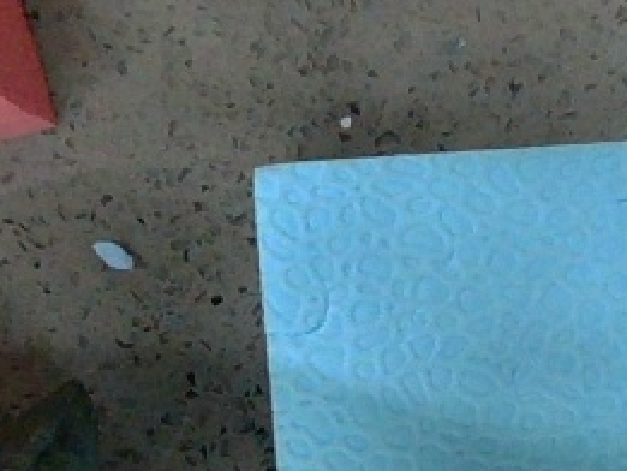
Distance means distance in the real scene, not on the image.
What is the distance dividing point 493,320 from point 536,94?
79mm

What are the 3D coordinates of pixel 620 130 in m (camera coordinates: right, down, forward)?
(0.059, -0.020, 0.178)

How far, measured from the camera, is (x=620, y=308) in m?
0.112

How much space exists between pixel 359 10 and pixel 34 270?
7.4cm

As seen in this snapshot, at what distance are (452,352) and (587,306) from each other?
0.056 ft

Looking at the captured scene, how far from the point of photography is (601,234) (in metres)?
0.112

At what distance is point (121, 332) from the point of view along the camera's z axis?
172 mm

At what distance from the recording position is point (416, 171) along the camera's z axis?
11.2 cm

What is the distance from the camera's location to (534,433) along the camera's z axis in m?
0.111

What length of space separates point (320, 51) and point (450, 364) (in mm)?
83

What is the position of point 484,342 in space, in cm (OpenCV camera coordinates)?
(2.0, 1.3, 11.1)

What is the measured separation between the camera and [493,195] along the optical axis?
11.1 centimetres

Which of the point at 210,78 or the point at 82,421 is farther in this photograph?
the point at 210,78

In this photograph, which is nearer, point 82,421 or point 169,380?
point 82,421

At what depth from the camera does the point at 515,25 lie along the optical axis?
0.179 metres

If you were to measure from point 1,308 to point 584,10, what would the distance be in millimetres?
120

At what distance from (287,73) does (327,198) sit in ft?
0.230

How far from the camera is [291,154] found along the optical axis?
17.6 centimetres

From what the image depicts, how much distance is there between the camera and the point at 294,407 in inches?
4.36

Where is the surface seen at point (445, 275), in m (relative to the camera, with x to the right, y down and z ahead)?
(0.016, 0.005, 0.111)
